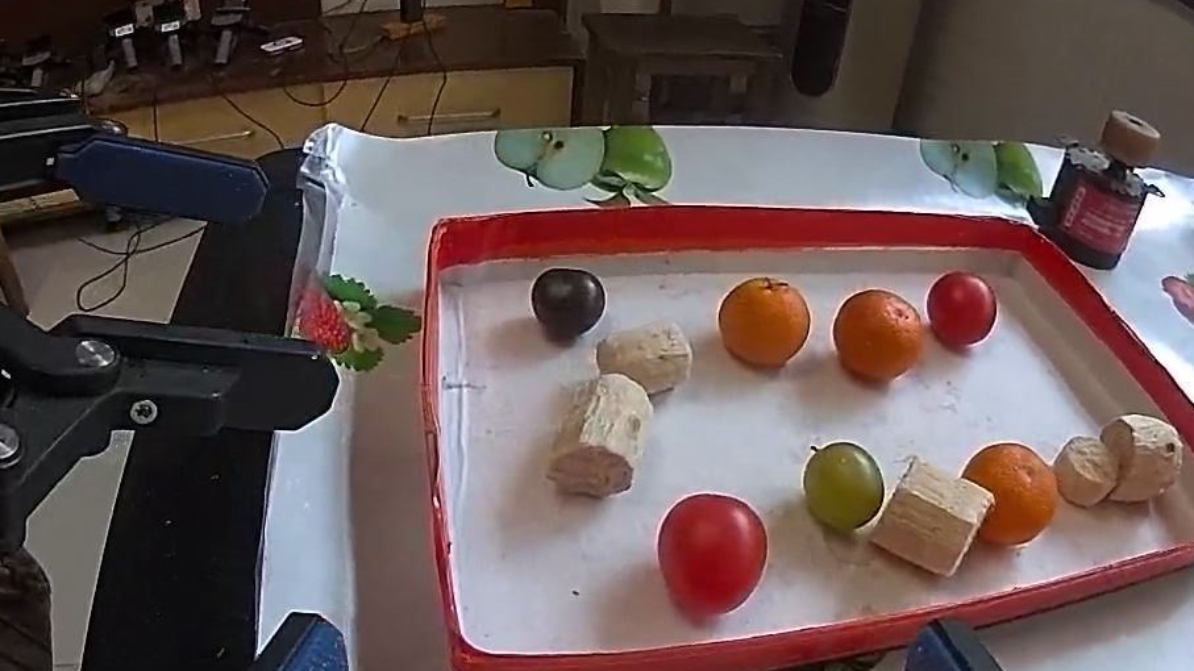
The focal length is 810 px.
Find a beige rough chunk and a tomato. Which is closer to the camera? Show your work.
Beige rough chunk: at (603, 432), depth ≈ 24.0 cm
Tomato: at (714, 540), depth ≈ 21.6 cm
Comparison: 21.6 < 24.0
Answer: tomato
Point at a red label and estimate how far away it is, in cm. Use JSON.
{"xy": [1101, 219], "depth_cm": 40.1}
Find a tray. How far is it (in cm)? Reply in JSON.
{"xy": [552, 599], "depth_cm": 22.8}
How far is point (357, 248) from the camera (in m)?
0.343
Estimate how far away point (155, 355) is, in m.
0.120
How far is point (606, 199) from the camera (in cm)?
39.7
